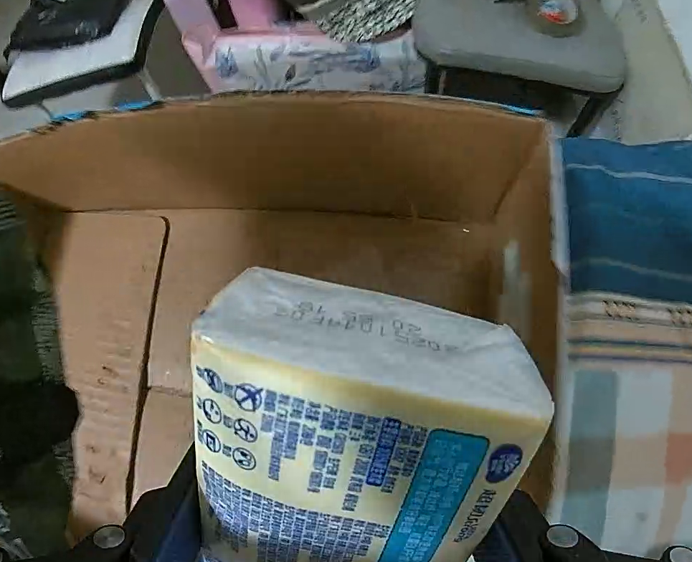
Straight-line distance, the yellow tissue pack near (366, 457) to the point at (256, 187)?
20.4cm
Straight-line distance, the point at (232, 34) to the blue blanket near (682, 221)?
84.7cm
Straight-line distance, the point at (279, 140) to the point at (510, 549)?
18.3cm
